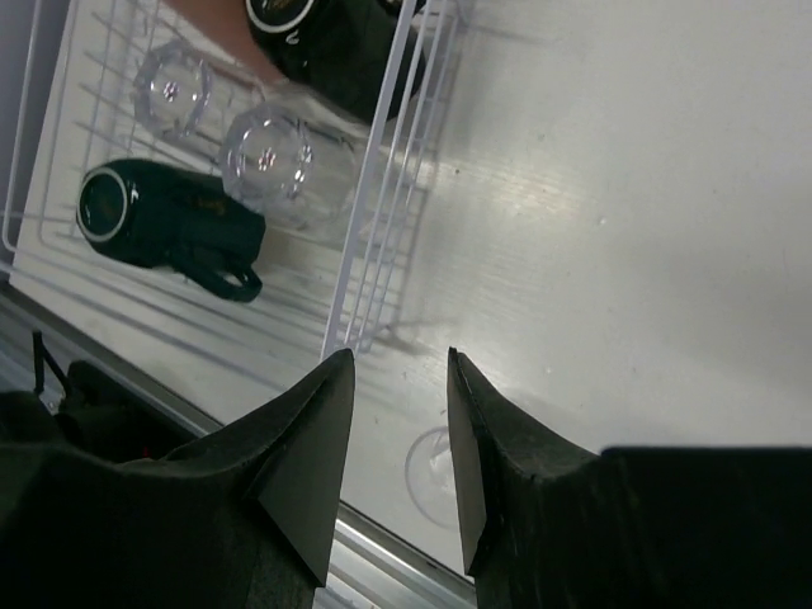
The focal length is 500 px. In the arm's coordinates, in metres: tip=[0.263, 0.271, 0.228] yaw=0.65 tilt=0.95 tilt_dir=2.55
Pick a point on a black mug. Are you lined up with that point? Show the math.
Black mug: at (336, 38)
Spot straight below the gripper: (540, 328)
Error right in the image ≈ -0.091 m
Error up in the image ≈ 0.167 m
Image right, in the arm's axes = (cos(yaw), sin(yaw)) = (cos(0.65), sin(0.65)) = (0.796, 0.605)
Image up, in the arm's axes = (-sin(yaw), cos(yaw)) = (-0.605, 0.796)
Move = error right × image right + error up × image up = -0.091 × (0.796, 0.605) + 0.167 × (-0.605, 0.796) = (-0.173, 0.078) m
New position = tip + move = (0.263, 0.271) + (-0.173, 0.078) = (0.090, 0.349) m
Distance to move = √((-0.173)² + 0.078²) = 0.190 m
Lined up (within 0.02 m)? 0.190 ≥ 0.02, so no
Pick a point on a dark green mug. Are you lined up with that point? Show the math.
Dark green mug: at (165, 229)
Spot straight below the gripper: (540, 328)
Error right in the image ≈ -0.222 m
Error up in the image ≈ 0.067 m
Image right, in the arm's axes = (cos(yaw), sin(yaw)) = (cos(0.65), sin(0.65)) = (0.796, 0.605)
Image up, in the arm's axes = (-sin(yaw), cos(yaw)) = (-0.605, 0.796)
Move = error right × image right + error up × image up = -0.222 × (0.796, 0.605) + 0.067 × (-0.605, 0.796) = (-0.217, -0.081) m
New position = tip + move = (0.263, 0.271) + (-0.217, -0.081) = (0.046, 0.190) m
Distance to move = √((-0.217)² + (-0.081)²) = 0.232 m
Lined up (within 0.02 m)? 0.232 ≥ 0.02, so no
